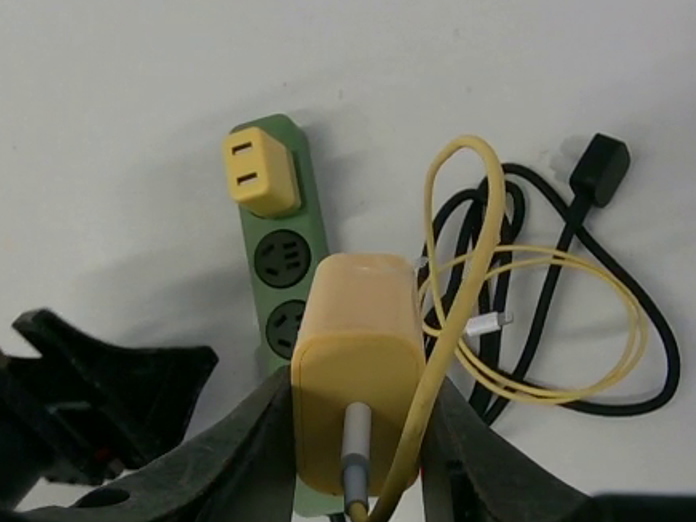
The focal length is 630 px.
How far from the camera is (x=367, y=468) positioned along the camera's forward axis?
8.4cm

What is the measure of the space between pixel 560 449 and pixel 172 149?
0.329 m

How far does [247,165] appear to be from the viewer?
355 mm

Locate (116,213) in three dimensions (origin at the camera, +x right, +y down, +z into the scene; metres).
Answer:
(-0.165, -0.033, 0.461)

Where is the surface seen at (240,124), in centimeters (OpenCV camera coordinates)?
(-7.4, -9.4, 44.6)

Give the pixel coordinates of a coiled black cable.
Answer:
[581,226]

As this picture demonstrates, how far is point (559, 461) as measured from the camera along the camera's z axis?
0.363m

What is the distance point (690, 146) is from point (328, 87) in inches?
9.16

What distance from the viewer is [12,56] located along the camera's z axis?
502 mm

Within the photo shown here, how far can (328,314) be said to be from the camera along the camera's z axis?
130 millimetres

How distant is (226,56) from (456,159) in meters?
0.181

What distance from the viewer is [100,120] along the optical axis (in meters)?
0.475

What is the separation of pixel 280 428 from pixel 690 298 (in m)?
0.329

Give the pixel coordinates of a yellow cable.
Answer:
(562, 266)

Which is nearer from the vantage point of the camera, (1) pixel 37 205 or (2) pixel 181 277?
(2) pixel 181 277

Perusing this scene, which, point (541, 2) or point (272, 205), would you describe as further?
point (541, 2)

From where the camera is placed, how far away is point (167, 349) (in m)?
0.354

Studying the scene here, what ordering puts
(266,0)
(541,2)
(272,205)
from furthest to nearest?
(266,0), (541,2), (272,205)

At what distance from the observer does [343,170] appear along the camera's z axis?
42.3cm

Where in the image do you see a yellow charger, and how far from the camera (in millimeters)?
(357, 354), 123 millimeters
